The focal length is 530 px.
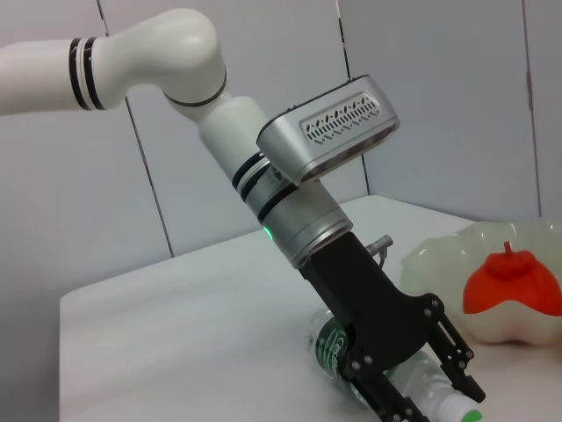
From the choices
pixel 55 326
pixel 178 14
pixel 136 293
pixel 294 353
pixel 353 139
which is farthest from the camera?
pixel 55 326

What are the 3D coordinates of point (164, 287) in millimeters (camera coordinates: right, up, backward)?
(-185, -115, -806)

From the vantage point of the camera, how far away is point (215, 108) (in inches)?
17.35

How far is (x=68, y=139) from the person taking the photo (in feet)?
2.772

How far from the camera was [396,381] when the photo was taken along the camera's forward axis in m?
0.400

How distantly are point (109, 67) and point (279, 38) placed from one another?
54.3 cm

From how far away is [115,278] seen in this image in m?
0.892

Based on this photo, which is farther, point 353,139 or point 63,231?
point 63,231

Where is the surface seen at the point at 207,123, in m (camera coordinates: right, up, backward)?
(-0.066, 0.073, -0.441)

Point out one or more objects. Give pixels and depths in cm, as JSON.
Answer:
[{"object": "plate", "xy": [439, 264], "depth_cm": 60.1}, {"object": "bottle", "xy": [413, 387], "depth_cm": 39.0}]

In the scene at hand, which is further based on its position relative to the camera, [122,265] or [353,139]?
[122,265]

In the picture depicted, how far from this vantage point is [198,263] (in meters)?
0.881

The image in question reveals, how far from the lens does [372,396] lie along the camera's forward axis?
1.150 ft

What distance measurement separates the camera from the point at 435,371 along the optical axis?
397mm

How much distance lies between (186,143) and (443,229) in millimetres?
444

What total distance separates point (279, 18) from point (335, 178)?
0.309 m

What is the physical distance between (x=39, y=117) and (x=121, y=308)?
322 millimetres

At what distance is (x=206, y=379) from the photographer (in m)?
0.539
